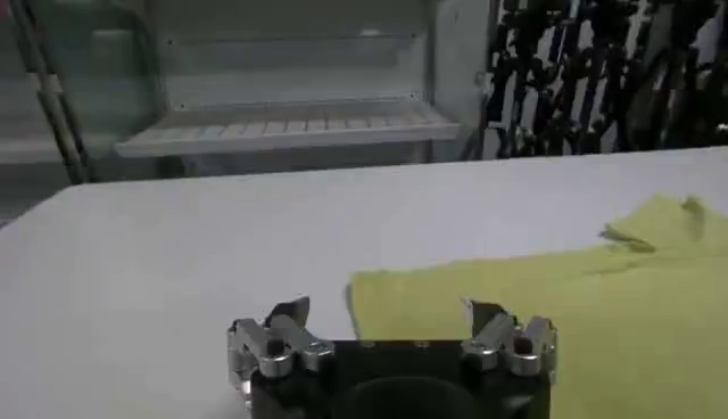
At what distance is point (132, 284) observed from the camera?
0.331m

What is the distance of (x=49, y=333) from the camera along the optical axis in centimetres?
27.9

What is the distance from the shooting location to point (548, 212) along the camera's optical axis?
0.440 meters

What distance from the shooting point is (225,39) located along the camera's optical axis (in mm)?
1191

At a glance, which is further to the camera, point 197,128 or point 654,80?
point 654,80

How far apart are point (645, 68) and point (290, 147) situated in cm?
123.9

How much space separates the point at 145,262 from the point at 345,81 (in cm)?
107.7

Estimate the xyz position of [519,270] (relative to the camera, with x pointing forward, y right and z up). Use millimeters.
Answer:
(340, 140, -51)

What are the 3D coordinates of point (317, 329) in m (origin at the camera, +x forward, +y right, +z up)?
(0.279, -0.035, -0.086)

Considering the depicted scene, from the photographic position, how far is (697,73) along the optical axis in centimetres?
118.2

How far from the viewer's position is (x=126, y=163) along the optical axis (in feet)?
3.293

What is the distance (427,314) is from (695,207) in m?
0.376

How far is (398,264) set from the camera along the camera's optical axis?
351 millimetres

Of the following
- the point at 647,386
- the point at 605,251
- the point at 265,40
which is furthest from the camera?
the point at 265,40

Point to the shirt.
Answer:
(546, 309)

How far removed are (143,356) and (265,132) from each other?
81.7 cm

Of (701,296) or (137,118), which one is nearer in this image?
(701,296)

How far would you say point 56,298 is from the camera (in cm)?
31.4
